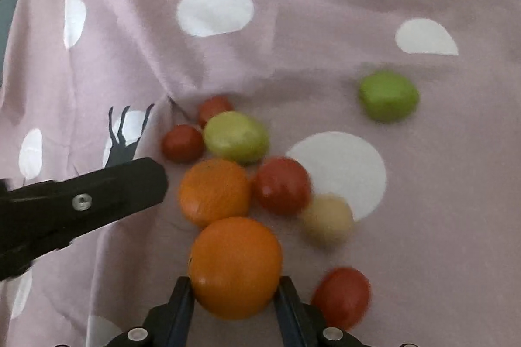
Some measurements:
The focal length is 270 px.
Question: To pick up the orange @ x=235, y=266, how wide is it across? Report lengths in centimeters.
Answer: 3.8 cm

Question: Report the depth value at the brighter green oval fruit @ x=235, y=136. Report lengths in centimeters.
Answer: 15.8 cm

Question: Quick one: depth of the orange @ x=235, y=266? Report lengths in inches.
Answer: 4.0 in

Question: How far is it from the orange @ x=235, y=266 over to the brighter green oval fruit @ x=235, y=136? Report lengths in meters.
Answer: 0.087 m

